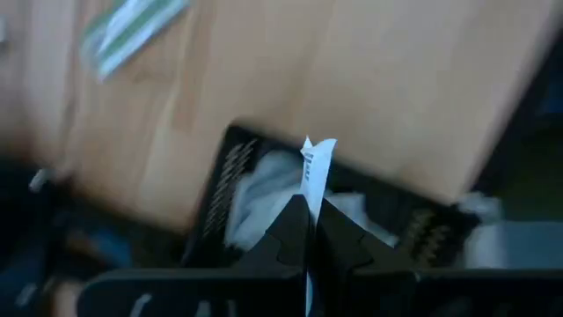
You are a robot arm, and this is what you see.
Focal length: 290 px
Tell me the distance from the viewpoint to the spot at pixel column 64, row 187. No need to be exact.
235 mm, roughly.
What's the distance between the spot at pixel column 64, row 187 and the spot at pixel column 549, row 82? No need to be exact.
Looks like 371 mm.
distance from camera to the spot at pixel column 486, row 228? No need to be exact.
Around 204 mm.
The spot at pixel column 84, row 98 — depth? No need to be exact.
Roughly 219 mm.
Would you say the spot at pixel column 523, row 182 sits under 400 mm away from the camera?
yes
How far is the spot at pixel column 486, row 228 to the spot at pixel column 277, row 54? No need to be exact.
My estimate is 195 mm.
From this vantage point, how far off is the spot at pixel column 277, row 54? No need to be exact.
Approximately 200 mm.
